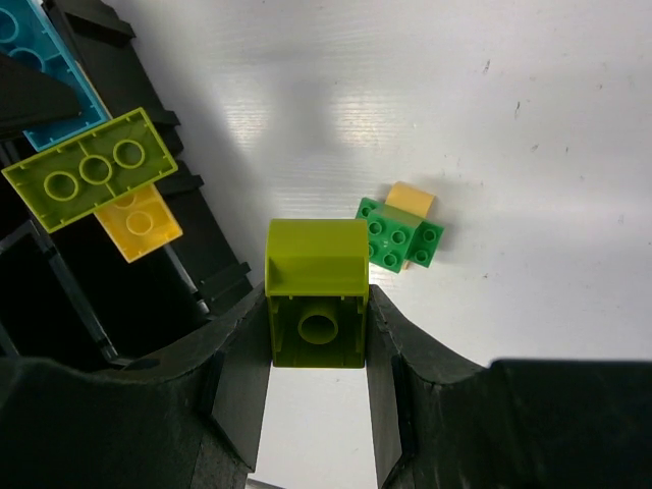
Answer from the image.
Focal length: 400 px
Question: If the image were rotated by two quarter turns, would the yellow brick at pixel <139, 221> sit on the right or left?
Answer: right

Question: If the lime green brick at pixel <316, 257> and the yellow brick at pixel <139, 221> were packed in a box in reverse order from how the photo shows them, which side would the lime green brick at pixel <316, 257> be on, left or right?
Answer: left

